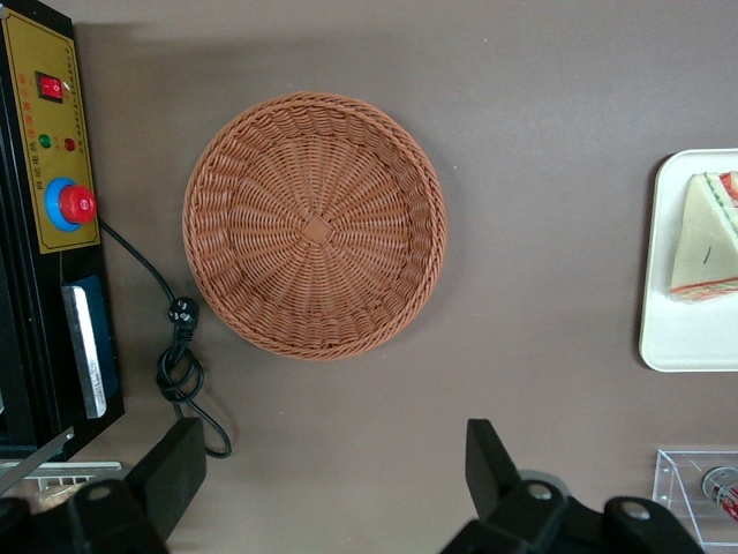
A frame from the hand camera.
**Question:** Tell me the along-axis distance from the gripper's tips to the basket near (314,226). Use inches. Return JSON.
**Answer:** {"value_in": 15.0}

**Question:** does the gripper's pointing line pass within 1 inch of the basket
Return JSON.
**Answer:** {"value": false}

